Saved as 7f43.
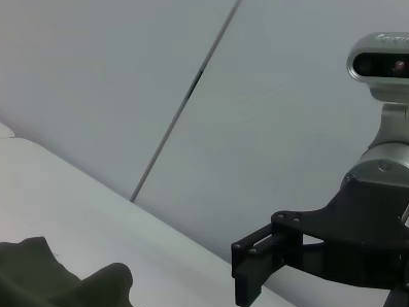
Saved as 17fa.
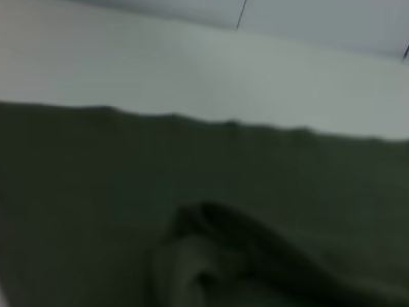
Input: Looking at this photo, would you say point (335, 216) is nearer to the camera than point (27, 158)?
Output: no
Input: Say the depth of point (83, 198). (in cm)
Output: about 41.5 centimetres
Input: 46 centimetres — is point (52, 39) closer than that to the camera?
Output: no
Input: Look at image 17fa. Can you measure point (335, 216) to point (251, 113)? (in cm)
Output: about 19.4 centimetres
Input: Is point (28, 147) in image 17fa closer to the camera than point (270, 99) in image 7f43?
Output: yes
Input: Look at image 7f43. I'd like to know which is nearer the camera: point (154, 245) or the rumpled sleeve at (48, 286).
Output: the rumpled sleeve at (48, 286)
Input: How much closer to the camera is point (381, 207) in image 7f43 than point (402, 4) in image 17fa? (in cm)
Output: 74.0 centimetres
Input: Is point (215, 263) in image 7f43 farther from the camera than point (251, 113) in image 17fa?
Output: yes
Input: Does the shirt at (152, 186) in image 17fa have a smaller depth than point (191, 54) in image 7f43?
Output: yes
